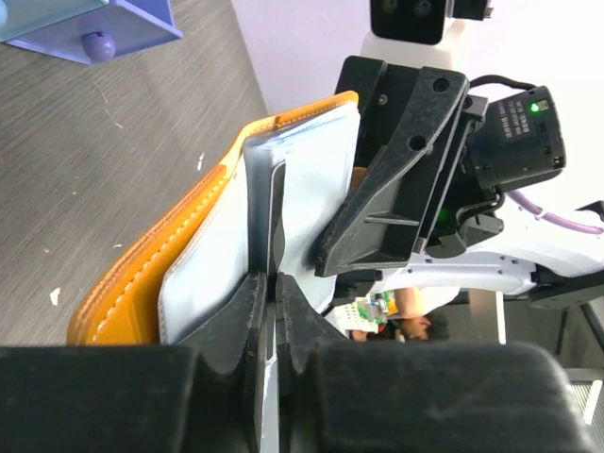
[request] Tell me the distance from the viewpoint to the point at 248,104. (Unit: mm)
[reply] Estimated at 606 millimeters.
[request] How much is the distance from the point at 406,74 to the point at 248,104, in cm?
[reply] Around 42.6 centimeters.
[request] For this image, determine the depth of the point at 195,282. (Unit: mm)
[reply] Approximately 98 millimeters.
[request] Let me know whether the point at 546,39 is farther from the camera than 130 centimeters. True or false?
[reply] false
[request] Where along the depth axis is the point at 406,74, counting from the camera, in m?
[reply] I'd say 0.214 meters.
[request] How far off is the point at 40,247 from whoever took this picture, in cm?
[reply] Somewhere near 22.6 centimeters.
